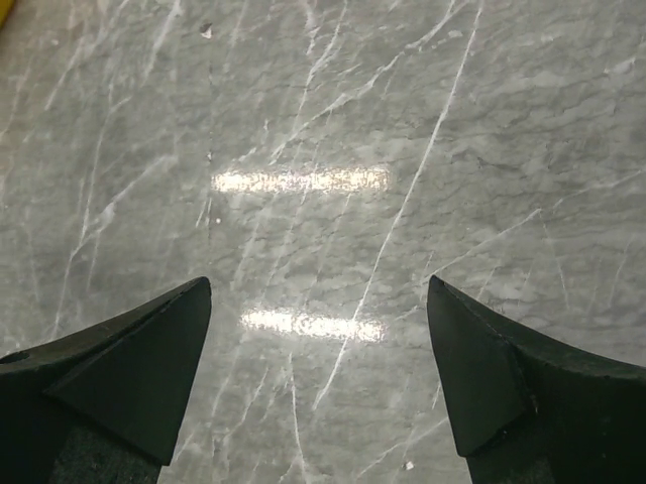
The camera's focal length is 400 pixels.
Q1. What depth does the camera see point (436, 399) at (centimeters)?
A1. The depth is 28.8 cm.

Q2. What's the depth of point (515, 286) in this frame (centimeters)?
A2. I'd estimate 26.9 cm.

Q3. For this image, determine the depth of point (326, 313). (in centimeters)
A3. It's 31.1 cm away.

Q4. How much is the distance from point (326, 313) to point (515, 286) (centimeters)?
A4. Estimated: 13.8 cm.

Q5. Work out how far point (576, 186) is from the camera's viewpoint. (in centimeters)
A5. Estimated at 25.5 cm.

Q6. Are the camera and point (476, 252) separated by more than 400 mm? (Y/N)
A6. N

